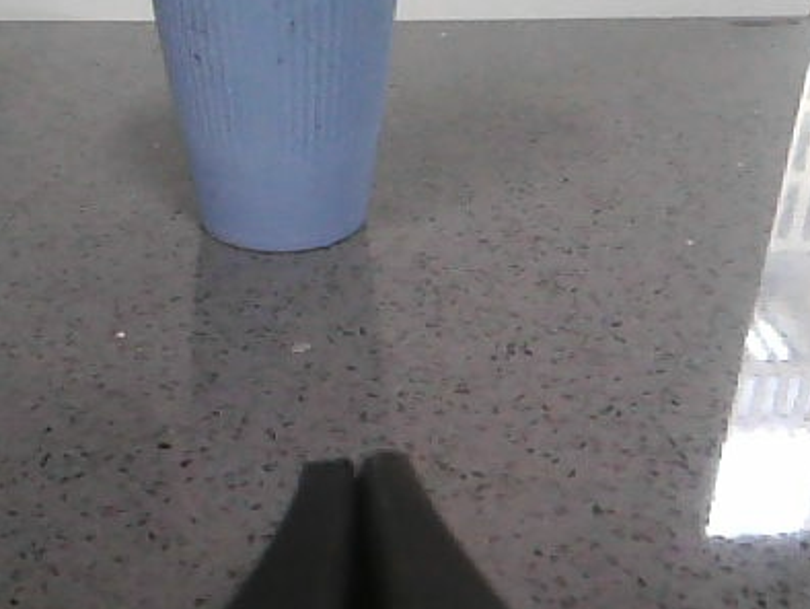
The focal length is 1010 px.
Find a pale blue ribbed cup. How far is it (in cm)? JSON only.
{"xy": [274, 56], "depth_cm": 28.1}
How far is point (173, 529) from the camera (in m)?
0.21
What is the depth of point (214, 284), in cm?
30.4
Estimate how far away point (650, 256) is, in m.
0.32
